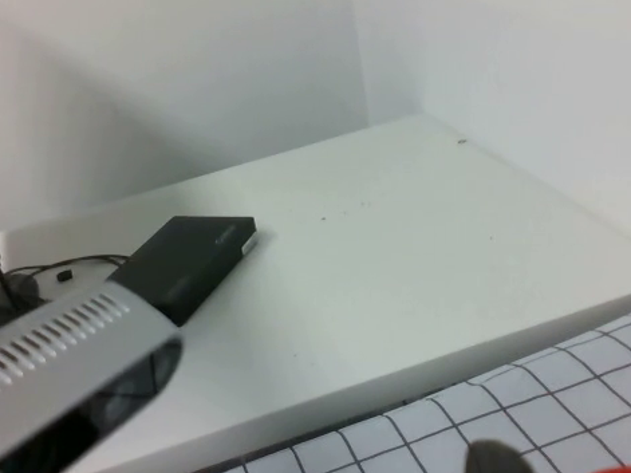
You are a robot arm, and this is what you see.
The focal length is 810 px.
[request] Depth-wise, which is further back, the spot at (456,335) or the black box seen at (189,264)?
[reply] black box seen at (189,264)
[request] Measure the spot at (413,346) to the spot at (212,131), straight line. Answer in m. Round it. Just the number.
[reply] 0.67
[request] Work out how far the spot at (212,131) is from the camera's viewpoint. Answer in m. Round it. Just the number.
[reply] 1.27
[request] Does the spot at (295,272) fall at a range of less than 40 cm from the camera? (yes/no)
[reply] No.
